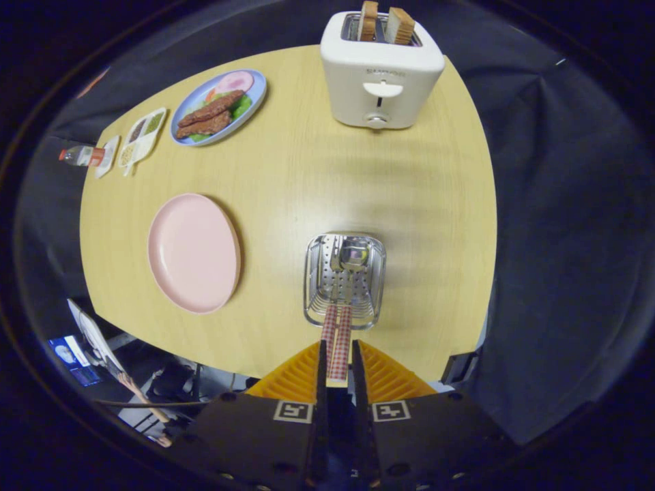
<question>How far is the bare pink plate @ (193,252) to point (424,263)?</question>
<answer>14.5 inches.</answer>
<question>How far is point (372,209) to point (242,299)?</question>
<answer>10.0 inches.</answer>
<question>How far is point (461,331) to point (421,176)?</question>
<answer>11.6 inches.</answer>
